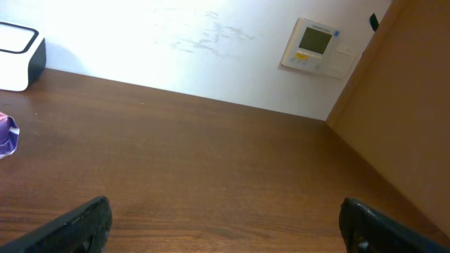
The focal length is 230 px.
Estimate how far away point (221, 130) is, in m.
0.510
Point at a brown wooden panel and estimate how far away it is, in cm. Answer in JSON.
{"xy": [408, 105], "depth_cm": 53.4}
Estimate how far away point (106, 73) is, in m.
0.564
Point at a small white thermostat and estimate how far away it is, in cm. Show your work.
Pixel: (314, 43)
Opposite edges: (313, 71), (328, 27)
Span in the image = √((328 − 313)² + (71 − 27)²) = 46 px
True span ≈ 12.3 cm
Depth = focal length × true span ÷ span in the image = 230 × 12.3 ÷ 46 = 61.5 cm
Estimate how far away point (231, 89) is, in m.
0.650
